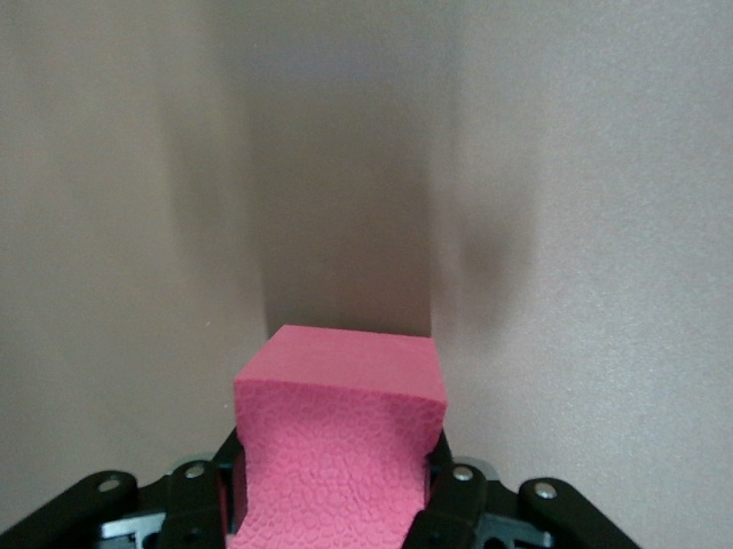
Q: With the spot at [94, 516] as zero, what's the depth of the spot at [78, 244]? [inches] Round it. Answer in JSON.
A: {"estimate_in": 5}
Q: What's the depth of the spot at [329, 76] in this frame? [inches] Round it. Answer in JSON.
A: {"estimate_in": 6}
Q: Quick sanity check: the spot at [550, 149] more than 3 inches out from the camera? Answer in JSON.
A: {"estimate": true}
